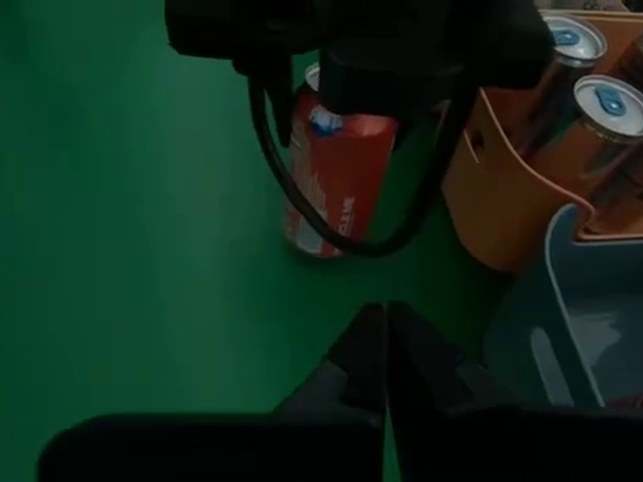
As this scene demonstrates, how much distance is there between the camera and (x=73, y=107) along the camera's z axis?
1.252ft

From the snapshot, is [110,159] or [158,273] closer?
[158,273]

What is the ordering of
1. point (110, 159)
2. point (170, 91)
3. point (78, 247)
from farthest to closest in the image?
point (170, 91) → point (110, 159) → point (78, 247)

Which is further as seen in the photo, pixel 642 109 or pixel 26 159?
pixel 26 159

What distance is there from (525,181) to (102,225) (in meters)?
0.29

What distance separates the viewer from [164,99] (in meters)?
0.40

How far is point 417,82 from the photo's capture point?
158 millimetres

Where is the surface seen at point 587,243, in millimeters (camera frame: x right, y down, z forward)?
(174, 1, 278)

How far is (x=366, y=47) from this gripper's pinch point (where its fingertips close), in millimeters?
102

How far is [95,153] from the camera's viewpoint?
35.9cm

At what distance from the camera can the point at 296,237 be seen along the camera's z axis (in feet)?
1.03

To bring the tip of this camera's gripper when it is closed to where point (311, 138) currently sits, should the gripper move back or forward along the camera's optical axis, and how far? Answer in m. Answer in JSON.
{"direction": "forward", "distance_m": 0.146}

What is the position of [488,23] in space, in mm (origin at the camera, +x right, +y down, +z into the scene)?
(61, -80, 157)

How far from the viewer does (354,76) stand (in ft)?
0.52

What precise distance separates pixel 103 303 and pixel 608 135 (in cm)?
33.5

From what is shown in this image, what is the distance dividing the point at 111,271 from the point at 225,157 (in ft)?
0.43

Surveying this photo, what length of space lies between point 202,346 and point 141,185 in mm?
145

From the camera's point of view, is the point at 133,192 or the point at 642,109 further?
the point at 133,192

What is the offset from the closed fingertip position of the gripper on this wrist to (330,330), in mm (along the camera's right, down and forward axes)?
(-7, 43, 193)

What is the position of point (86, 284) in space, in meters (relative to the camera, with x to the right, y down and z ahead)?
(-0.160, 0.030, 0.298)

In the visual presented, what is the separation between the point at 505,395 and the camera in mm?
60

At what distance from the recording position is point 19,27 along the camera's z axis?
427 millimetres

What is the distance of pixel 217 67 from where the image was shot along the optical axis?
1.421ft

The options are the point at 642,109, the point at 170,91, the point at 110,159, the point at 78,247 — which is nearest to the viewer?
the point at 642,109

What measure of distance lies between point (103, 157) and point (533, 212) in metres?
0.33

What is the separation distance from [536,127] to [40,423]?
1.198 feet

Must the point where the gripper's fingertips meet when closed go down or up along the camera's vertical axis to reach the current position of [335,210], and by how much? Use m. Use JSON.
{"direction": "up", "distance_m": 0.039}
